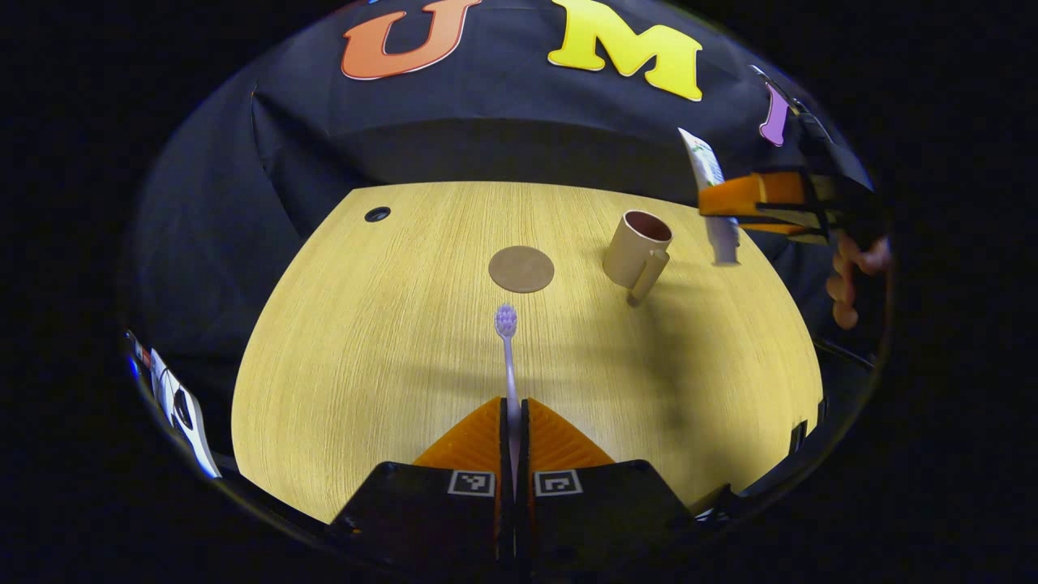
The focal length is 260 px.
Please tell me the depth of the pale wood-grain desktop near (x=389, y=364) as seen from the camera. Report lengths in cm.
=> about 25.5 cm
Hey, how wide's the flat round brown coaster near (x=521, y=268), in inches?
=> about 3.6 in
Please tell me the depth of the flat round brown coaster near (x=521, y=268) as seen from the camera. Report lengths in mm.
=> about 354 mm
